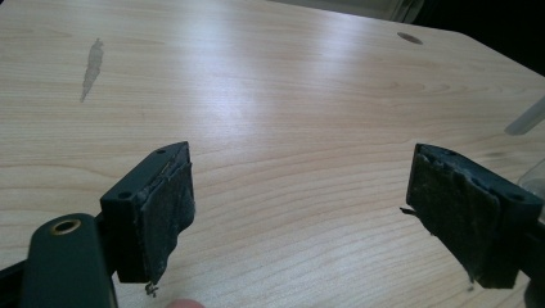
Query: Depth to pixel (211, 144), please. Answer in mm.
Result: 173 mm.
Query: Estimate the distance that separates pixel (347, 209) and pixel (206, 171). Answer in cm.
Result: Around 8.4 cm, point to point.
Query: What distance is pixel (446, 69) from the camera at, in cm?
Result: That's 41.5 cm.
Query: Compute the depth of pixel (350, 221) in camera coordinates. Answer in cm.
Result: About 15.6 cm from the camera.
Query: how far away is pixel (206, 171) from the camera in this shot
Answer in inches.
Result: That's 6.2 in.
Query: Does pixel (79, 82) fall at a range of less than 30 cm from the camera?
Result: yep
